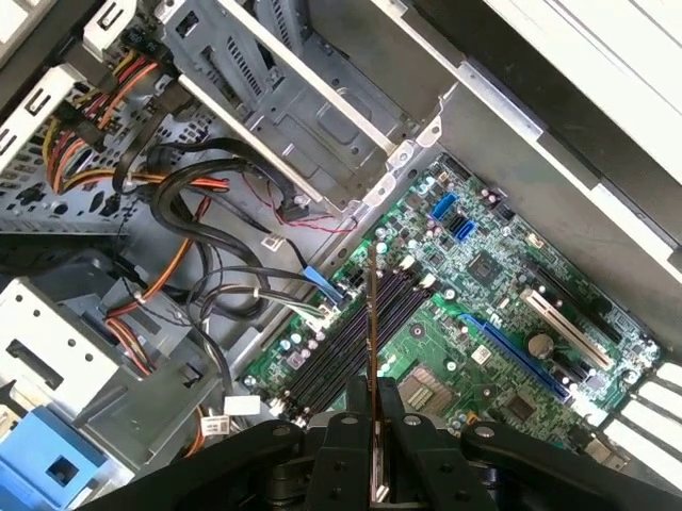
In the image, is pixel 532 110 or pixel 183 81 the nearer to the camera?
pixel 532 110

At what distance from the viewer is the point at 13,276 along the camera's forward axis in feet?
0.73

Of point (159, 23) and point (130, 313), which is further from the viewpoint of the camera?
point (130, 313)

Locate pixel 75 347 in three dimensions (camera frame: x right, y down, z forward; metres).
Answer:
(-0.119, 0.039, 0.187)

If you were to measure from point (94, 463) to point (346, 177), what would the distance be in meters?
0.25

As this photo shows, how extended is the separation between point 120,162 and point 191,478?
0.548 ft

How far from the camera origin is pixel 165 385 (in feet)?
0.86

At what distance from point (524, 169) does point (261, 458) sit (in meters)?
0.23

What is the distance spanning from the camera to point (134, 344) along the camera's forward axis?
0.32 meters

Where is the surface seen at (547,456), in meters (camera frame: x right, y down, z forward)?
(0.045, 0.043, 0.092)

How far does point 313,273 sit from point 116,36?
19.1 centimetres

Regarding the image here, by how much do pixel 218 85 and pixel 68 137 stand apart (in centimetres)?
10.2

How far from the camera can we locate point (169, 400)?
0.826ft

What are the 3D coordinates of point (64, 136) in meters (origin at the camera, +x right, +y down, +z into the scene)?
(-0.123, -0.055, 0.185)

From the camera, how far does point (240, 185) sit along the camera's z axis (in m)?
0.33

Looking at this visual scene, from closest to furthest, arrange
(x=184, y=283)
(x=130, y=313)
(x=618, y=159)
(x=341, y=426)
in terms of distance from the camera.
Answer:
(x=341, y=426) < (x=618, y=159) < (x=130, y=313) < (x=184, y=283)

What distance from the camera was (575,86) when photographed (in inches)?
6.58

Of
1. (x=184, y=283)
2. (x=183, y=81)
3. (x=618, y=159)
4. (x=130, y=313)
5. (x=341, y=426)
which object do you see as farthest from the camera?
(x=184, y=283)

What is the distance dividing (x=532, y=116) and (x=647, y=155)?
0.05 meters

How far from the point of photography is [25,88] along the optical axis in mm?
174

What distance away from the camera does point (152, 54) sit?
18.8 cm

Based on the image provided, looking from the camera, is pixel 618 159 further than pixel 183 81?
No

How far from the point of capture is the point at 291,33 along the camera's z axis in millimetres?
286
